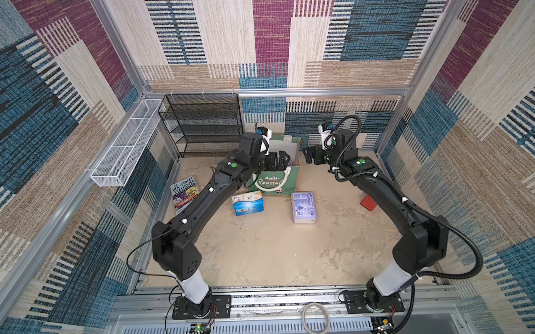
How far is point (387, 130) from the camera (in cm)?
112.0
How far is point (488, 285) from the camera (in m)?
0.657
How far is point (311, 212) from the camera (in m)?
0.919
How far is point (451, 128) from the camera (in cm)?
76.1
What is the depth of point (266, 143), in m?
0.616
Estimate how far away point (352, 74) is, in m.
0.920
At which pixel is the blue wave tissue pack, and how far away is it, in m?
(249, 203), 0.922 m
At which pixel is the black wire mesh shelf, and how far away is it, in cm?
(195, 122), 111.0 cm
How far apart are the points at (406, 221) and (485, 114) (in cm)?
47.9
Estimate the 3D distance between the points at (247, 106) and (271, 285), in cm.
80.7
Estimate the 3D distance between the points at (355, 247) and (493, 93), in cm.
67.1
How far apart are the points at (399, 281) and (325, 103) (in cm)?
79.6
